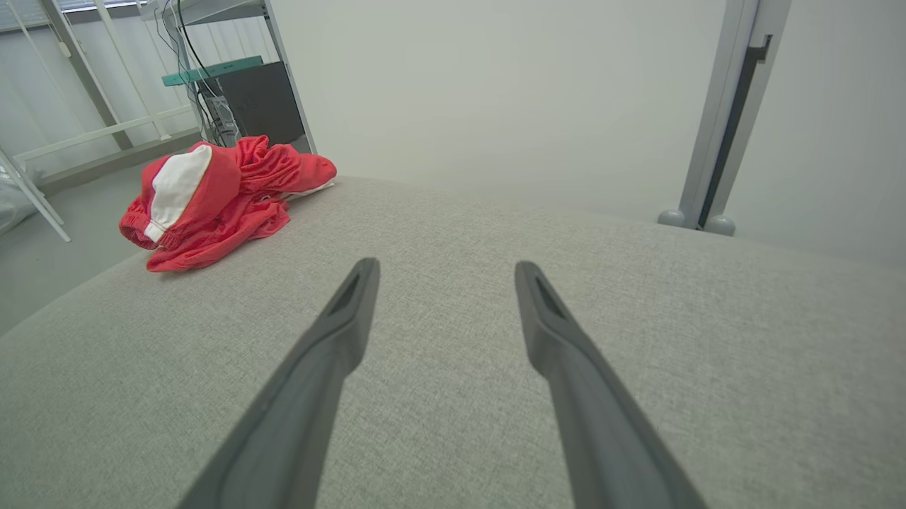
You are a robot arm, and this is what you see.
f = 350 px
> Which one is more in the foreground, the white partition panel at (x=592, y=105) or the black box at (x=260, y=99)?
The white partition panel.
